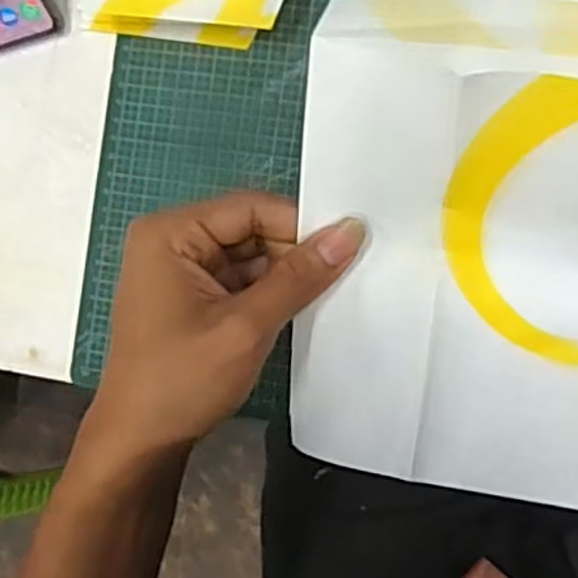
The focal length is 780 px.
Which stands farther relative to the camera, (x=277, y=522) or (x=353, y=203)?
(x=277, y=522)

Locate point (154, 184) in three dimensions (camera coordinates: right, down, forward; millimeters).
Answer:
(-73, -57, 442)

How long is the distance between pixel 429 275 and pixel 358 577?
0.255m

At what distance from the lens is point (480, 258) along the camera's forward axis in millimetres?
308

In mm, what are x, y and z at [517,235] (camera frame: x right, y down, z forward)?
(90, -21, 303)

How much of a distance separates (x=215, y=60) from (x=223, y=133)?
39 mm

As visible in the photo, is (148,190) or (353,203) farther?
(148,190)

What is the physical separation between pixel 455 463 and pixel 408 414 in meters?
0.027

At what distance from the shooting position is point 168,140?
0.441m

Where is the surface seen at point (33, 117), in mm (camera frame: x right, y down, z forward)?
(-145, -97, 464)

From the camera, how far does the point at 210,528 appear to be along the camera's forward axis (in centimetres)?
116.0

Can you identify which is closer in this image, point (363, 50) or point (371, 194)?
point (363, 50)

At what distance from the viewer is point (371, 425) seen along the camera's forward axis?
1.047 ft

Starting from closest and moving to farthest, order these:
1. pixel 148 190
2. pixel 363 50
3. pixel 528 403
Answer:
pixel 363 50
pixel 528 403
pixel 148 190

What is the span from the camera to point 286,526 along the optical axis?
535 millimetres

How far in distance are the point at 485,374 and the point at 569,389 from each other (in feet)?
0.110

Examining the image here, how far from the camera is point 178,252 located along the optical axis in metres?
0.307

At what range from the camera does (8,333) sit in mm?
464

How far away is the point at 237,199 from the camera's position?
31.7 centimetres

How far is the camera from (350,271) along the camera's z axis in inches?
12.73

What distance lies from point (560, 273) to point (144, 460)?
178 mm

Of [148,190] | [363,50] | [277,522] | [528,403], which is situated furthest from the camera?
[277,522]

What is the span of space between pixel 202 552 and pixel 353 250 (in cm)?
96.2
